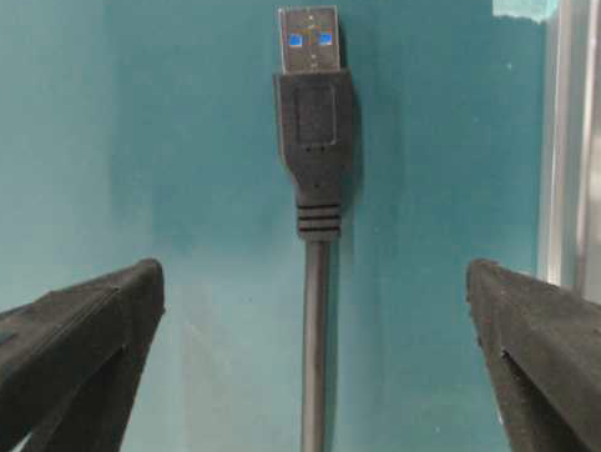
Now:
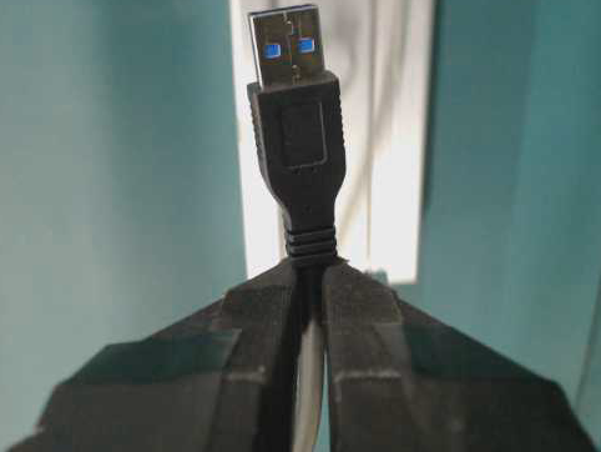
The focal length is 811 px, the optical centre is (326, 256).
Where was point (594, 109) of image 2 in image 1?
out of view
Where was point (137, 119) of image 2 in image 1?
out of view
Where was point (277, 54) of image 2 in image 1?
moved
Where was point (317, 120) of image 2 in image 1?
moved
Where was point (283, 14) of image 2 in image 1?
moved
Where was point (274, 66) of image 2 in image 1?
moved
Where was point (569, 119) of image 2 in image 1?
out of view
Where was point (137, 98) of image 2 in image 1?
out of view
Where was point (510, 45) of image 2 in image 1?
out of view
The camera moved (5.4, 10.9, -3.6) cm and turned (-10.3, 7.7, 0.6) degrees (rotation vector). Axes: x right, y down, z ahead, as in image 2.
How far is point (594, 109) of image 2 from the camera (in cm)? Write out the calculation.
Same point in image 1: out of view, so can't triangulate
Estimated depth ~ 29.1 cm
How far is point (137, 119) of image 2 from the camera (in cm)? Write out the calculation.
Same point in image 1: out of view, so can't triangulate
Estimated depth ~ 27.0 cm
